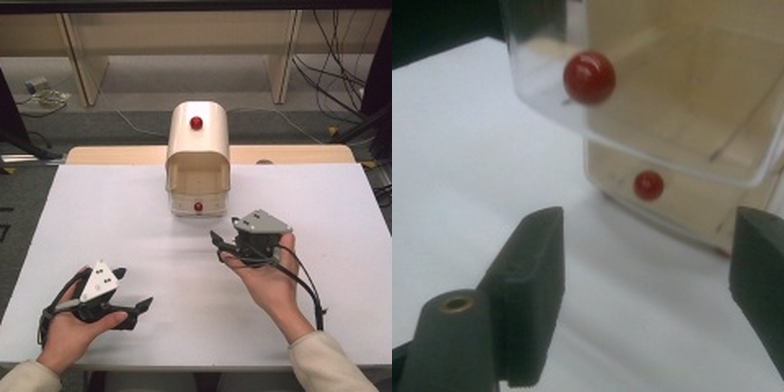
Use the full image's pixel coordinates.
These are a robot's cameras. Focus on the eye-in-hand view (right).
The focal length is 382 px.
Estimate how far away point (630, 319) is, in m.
0.22
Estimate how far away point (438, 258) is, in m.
0.24
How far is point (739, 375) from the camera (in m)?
0.20
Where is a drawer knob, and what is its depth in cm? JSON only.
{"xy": [648, 184], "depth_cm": 20.8}
